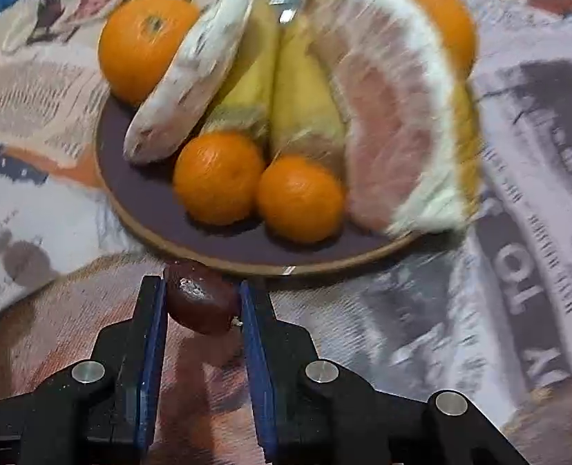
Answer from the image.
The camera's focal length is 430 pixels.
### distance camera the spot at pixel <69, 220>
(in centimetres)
18.3 centimetres

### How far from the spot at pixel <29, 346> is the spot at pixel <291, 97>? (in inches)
5.9 inches

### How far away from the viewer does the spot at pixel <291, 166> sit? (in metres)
0.154 metres

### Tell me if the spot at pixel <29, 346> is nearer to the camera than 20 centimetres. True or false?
true

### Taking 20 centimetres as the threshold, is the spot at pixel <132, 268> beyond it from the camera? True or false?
false

